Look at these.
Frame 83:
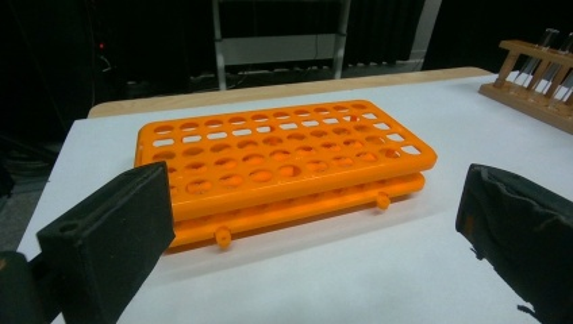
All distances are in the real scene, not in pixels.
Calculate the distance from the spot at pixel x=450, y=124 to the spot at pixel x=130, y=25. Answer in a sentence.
It comes to 176.8 centimeters.
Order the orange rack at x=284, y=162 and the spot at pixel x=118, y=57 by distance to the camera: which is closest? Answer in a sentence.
That's the orange rack at x=284, y=162.
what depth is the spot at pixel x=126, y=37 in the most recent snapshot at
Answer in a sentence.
I'd say 166.6 centimeters.
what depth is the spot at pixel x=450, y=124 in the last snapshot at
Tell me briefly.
Around 40.1 centimeters.
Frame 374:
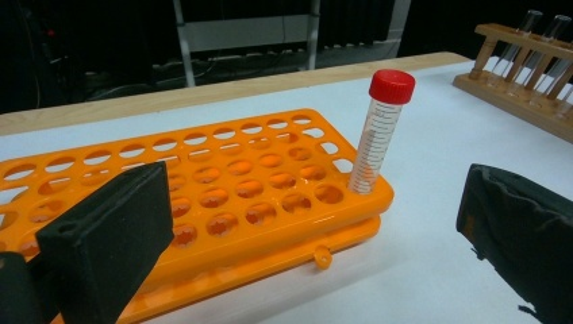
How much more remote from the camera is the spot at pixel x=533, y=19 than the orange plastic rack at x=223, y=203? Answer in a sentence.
It's 16.5 centimeters deeper.
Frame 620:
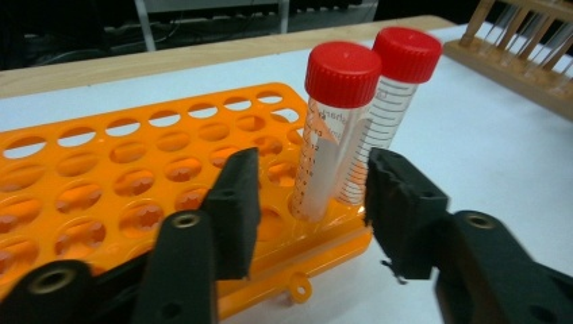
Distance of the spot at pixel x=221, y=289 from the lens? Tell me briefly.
10.1 centimeters from the camera.
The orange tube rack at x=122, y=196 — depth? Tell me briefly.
13.0 centimeters.
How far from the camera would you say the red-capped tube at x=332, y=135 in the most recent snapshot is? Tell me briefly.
About 9.4 centimeters from the camera.
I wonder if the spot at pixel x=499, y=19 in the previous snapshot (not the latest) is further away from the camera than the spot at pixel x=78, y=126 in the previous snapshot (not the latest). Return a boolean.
true
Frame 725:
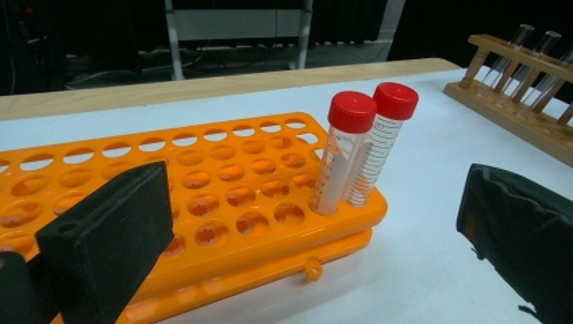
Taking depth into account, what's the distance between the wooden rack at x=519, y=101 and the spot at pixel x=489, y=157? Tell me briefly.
15.3 centimeters
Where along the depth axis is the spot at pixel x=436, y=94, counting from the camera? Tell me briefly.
About 44.0 centimeters from the camera.
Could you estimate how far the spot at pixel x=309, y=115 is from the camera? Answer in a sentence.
The spot at pixel x=309, y=115 sits about 25.9 centimeters away.
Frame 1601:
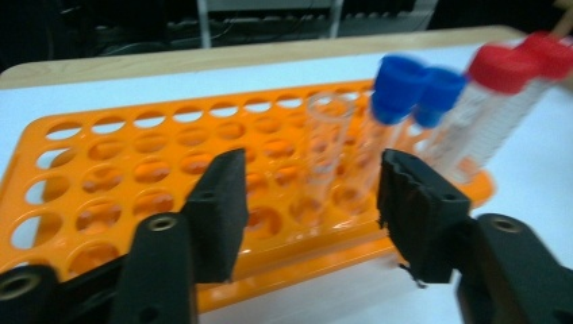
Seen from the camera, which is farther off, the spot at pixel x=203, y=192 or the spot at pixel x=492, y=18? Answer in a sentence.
It's the spot at pixel x=492, y=18.
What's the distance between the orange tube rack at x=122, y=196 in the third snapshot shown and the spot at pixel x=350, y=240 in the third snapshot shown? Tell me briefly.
Approximately 11.0 centimeters.
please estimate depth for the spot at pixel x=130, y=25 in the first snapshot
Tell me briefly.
Maybe 160.4 centimeters.
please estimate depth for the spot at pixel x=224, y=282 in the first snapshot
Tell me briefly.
Somewhere near 19.9 centimeters.
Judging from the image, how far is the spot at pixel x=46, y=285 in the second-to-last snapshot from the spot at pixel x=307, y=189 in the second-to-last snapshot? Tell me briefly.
About 15.0 centimeters.
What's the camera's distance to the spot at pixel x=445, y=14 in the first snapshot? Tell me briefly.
About 135.4 centimeters.
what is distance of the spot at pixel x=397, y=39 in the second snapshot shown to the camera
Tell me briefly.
Roughly 265.0 centimeters from the viewpoint.
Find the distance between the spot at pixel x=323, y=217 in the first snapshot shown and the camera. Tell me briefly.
25.2 centimeters, roughly.
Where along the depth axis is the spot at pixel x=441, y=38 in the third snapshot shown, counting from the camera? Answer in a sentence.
That's 43.5 centimeters.
